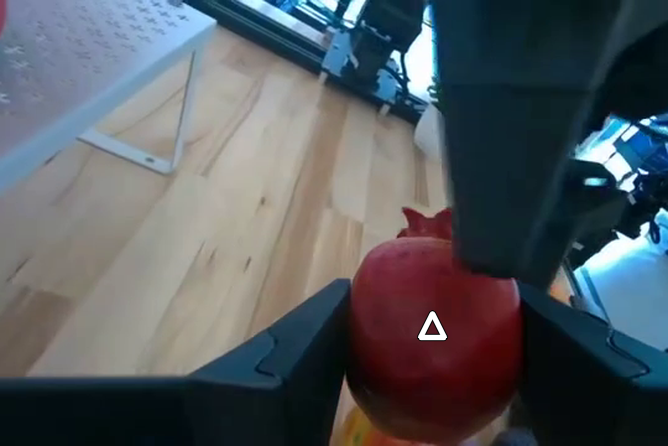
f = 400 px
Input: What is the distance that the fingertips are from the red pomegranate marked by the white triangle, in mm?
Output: 28
